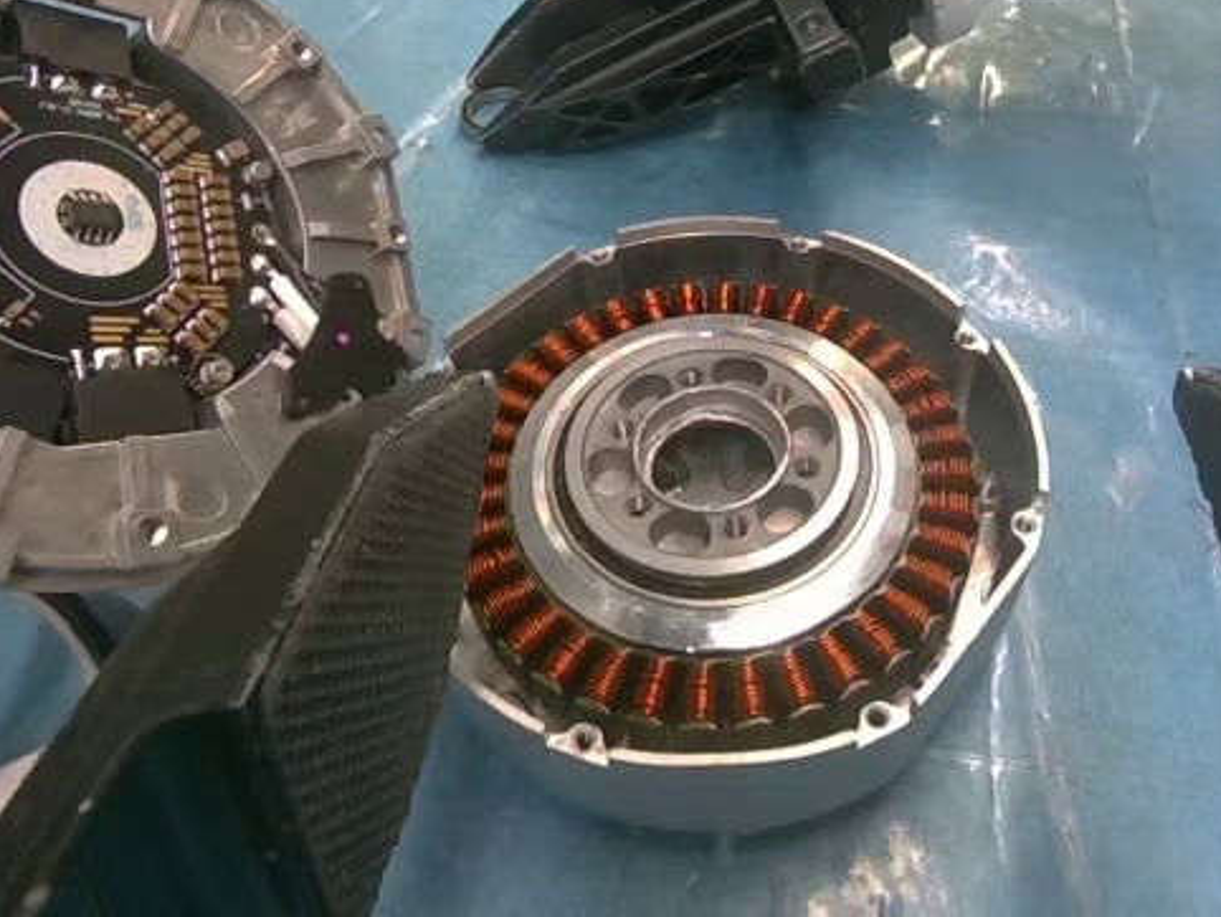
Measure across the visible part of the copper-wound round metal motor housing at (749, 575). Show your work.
Physical span ≈ 9.3 cm
Edges: (747, 218), (751, 829)
Apparent span = √((751 − 747)² + (829 − 218)²) = 611 px
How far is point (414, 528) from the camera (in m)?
0.080
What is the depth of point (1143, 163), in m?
0.231
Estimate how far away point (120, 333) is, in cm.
11.8
